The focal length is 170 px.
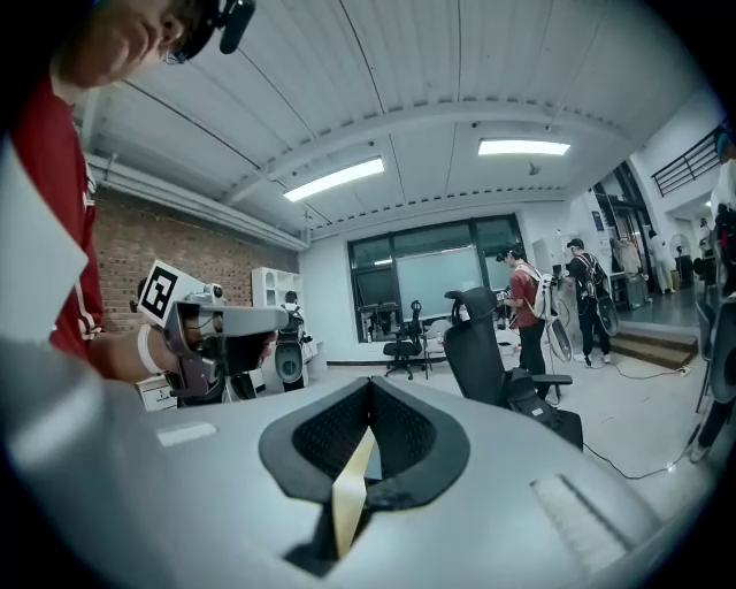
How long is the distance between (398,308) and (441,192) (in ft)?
7.294

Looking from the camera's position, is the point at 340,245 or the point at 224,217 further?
the point at 340,245

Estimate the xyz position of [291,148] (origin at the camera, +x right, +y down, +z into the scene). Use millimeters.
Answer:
(-852, -1518, 1444)

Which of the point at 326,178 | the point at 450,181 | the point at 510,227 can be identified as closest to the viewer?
the point at 326,178

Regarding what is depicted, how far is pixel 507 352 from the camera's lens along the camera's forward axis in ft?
7.328

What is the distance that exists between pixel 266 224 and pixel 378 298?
2388 millimetres

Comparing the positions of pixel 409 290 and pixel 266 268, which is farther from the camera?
pixel 409 290

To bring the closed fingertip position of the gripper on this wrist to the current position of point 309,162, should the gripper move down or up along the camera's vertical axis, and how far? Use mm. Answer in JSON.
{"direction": "up", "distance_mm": 1559}

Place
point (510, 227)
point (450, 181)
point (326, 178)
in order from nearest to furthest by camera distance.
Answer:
point (326, 178), point (450, 181), point (510, 227)

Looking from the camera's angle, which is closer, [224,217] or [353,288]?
[224,217]

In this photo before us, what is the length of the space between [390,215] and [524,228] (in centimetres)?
250.6

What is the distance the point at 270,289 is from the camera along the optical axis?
2483mm

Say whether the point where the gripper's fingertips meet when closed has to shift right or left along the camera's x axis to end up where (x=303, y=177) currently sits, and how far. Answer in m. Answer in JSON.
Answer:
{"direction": "left", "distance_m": 0.878}

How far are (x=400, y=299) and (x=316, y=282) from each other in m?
1.781

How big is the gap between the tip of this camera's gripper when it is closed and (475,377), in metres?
0.733

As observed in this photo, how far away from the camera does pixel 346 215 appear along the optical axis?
311.9cm

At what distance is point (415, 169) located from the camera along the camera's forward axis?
2.018m

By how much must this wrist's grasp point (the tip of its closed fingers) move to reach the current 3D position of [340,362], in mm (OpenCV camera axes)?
(-614, 1415, 3252)

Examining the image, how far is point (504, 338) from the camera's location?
2.393 m

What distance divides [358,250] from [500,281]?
290.2cm

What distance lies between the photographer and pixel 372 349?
10.647ft

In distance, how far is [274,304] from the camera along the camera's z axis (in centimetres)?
253.5

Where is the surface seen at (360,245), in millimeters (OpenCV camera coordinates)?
(-232, -972, 3618)

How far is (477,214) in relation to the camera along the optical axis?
282.3 centimetres

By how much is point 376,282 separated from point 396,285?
1.349 feet

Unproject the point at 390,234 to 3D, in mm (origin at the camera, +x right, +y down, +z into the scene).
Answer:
(387, -1164, 3420)

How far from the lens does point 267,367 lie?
2.261 m
